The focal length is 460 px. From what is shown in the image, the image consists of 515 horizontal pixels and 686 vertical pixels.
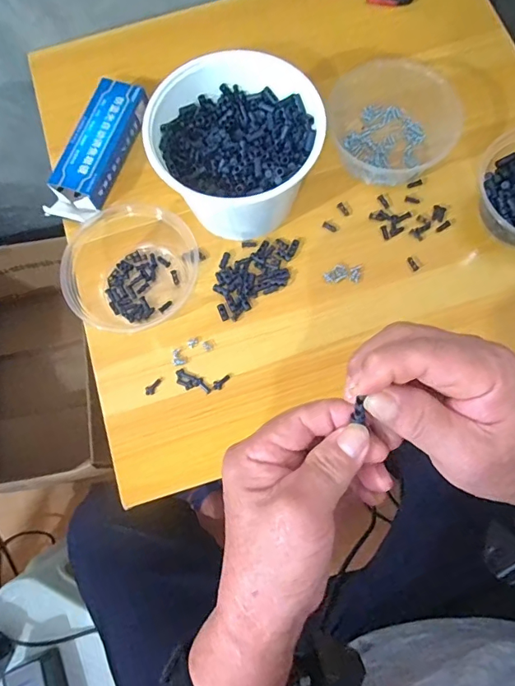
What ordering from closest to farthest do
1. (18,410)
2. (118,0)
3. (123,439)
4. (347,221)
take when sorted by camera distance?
(123,439) → (347,221) → (118,0) → (18,410)

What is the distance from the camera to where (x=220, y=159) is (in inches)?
17.86

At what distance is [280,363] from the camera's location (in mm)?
485

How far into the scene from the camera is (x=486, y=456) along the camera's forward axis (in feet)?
0.734

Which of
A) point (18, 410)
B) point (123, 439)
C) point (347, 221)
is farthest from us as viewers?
point (18, 410)

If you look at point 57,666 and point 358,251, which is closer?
point 358,251

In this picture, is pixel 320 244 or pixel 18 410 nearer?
pixel 320 244

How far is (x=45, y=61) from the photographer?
594 mm

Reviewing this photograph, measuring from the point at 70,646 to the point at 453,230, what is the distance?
74.8cm

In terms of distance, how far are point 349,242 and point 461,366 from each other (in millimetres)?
315

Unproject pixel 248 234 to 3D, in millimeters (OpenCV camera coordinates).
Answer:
(-10, -121, 513)

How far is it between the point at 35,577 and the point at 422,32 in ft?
2.967

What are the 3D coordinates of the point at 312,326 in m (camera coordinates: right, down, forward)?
(0.058, -0.018, 0.494)

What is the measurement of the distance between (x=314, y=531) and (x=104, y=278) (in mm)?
382

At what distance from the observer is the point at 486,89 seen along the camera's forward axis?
21.51 inches

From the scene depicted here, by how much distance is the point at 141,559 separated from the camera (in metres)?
0.471

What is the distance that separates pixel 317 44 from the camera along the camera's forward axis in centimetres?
58.1

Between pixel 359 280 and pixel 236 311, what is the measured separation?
0.453ft

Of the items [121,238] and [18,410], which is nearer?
[121,238]

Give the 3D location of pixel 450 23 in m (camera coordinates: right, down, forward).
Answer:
(0.235, -0.390, 0.564)

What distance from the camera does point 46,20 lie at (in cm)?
57.1

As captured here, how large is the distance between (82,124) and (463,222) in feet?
1.463

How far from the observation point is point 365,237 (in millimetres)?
512
